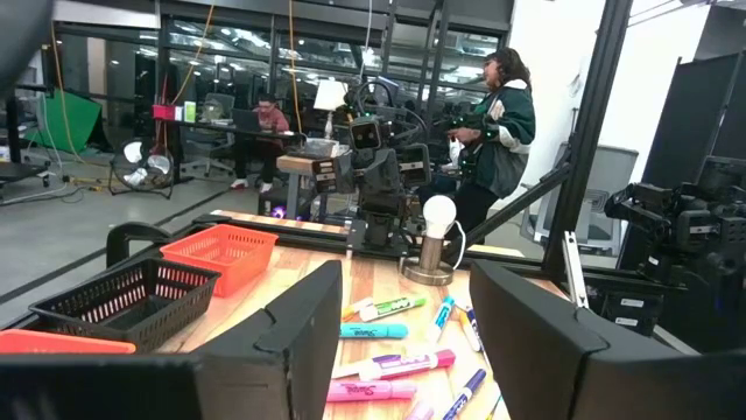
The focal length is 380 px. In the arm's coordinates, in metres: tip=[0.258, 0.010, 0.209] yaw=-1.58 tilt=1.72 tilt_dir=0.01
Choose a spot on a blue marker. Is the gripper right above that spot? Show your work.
Blue marker: at (472, 385)
Where the gripper would land: below the image
Offset right in the image: about 0.113 m
Offset up in the image: about 0.257 m
Image right, in the arm's axes = (cos(yaw), sin(yaw)) = (cos(-1.58), sin(-1.58)) = (-0.009, -1.000)
Image up, in the arm's axes = (-sin(yaw), cos(yaw)) = (1.000, -0.009)
Move = offset right * image right + offset up * image up = 0.113 * (-0.009, -1.000) + 0.257 * (1.000, -0.009) = (0.256, -0.115) m
Target = tip + move = (0.258, 0.010) + (0.256, -0.115) = (0.514, -0.105) m
Distance to move = sqrt(0.256^2 + (-0.115)^2) = 0.281 m
Lined up (within 0.02 m)? 0.281 >= 0.02, so no
